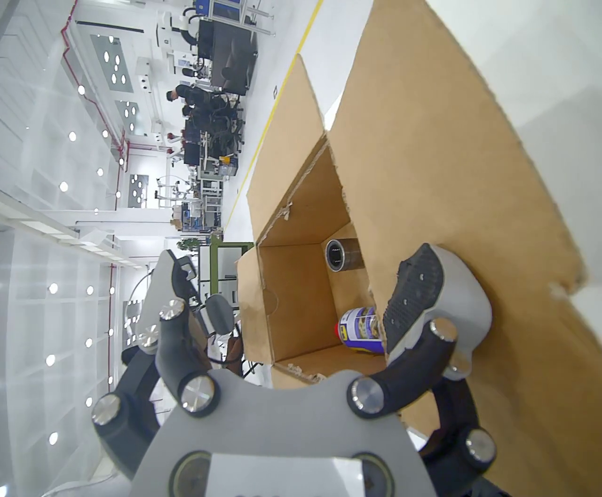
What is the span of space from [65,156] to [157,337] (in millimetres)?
6389

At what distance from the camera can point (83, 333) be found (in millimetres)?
4767

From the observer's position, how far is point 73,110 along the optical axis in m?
4.177

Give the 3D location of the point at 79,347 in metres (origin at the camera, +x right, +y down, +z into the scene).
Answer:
(-4.831, 2.406, 4.562)

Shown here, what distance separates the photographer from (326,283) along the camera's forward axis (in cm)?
51.0

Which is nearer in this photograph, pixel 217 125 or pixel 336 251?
pixel 336 251

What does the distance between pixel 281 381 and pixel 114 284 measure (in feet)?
25.476

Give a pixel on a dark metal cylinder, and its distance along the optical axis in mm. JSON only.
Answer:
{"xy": [342, 254], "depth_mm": 359}

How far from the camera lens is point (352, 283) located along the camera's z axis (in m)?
0.435

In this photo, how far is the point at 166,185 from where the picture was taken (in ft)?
18.562

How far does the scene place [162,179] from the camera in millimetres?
5699

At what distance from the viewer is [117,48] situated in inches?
159.35

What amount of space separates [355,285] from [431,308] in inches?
14.36

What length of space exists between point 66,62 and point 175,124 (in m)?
2.265

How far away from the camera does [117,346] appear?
566.6 centimetres

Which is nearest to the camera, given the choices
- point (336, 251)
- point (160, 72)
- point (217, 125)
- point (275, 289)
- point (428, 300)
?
point (428, 300)

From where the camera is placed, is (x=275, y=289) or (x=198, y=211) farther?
(x=198, y=211)

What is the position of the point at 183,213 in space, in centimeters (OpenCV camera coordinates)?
(-281.8, -59.8, 543.8)
